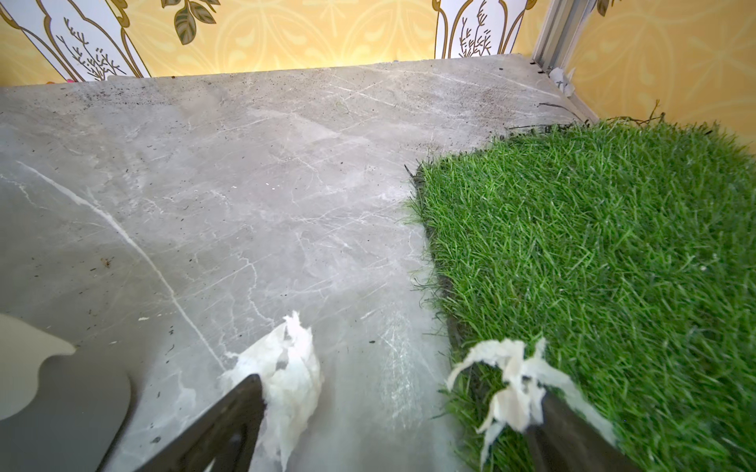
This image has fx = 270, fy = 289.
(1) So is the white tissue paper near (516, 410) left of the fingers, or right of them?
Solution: right
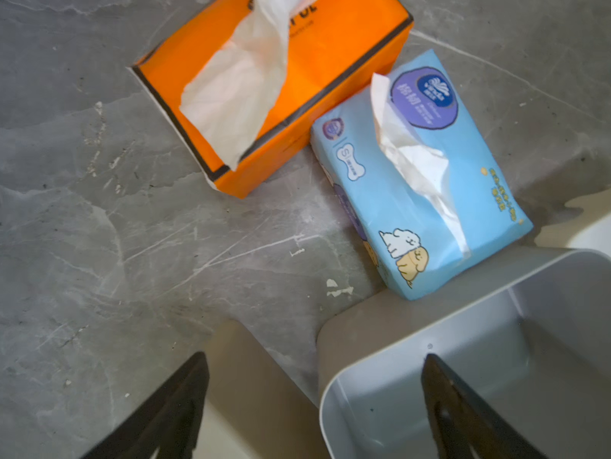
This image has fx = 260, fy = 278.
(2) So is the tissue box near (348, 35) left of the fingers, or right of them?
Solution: right
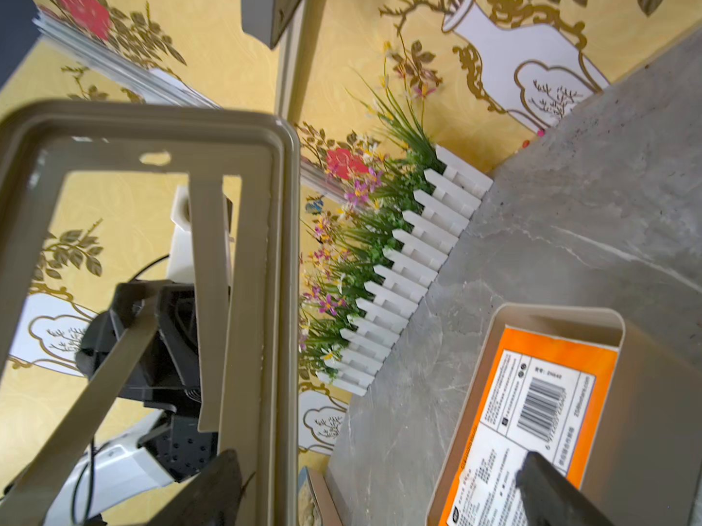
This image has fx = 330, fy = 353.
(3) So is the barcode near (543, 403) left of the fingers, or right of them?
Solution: right
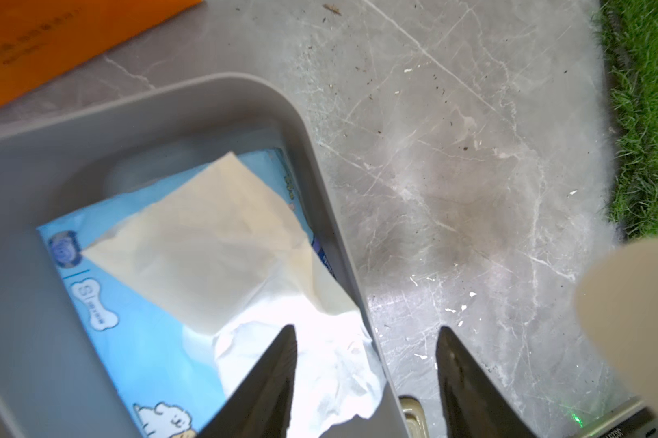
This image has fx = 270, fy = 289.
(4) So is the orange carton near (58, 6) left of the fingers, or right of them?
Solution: left
